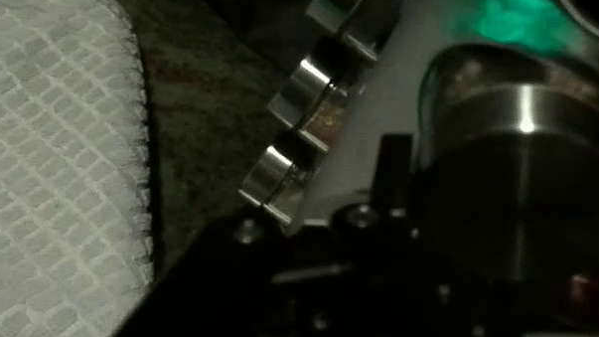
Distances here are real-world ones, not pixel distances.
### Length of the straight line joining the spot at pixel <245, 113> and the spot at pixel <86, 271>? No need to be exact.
Approximately 154 mm.

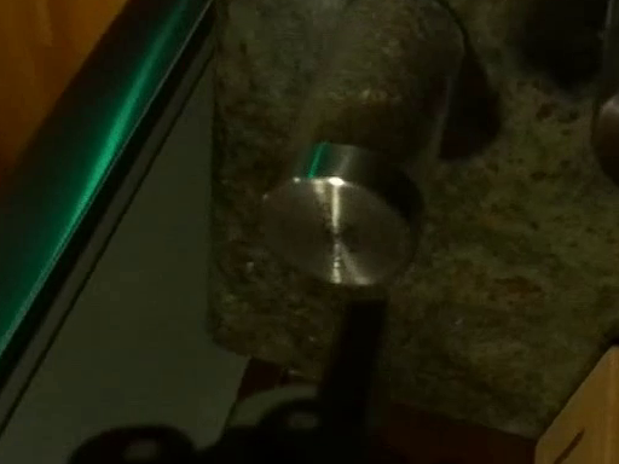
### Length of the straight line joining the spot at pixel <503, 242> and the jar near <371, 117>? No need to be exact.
Approximately 134 mm.

